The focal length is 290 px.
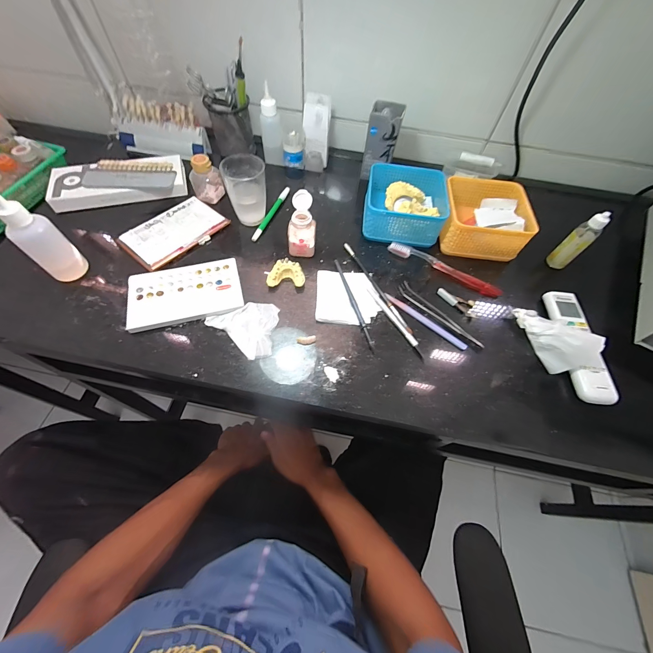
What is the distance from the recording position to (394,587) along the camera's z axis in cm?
34.0

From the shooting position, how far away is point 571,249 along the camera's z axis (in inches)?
19.19

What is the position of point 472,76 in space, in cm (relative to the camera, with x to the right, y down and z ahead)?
(34.3, -58.7, 68.5)

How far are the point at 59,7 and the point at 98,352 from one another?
1.767ft

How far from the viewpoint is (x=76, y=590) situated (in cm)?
29.0

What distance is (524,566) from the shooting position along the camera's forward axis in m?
1.235

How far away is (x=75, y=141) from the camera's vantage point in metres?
0.795

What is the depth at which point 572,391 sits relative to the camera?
40.5cm

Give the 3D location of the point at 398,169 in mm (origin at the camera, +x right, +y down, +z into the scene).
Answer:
(131, -287, 532)

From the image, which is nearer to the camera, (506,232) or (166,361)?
(166,361)

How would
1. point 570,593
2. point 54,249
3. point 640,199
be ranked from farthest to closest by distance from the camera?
1. point 570,593
2. point 640,199
3. point 54,249

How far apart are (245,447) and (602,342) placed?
583 mm

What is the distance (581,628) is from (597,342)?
1.279 meters

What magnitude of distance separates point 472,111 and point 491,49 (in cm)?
11.3

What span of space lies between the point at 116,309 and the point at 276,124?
438 mm

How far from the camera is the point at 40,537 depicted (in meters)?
0.393

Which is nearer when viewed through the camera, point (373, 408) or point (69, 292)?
point (373, 408)

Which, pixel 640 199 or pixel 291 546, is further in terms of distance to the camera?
pixel 640 199

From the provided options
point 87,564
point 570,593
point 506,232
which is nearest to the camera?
point 87,564

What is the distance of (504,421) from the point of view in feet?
1.185

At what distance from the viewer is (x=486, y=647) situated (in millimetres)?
339

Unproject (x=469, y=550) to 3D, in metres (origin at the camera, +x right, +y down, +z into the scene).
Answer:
(0.193, 0.302, 0.392)

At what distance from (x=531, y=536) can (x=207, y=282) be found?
163.6cm
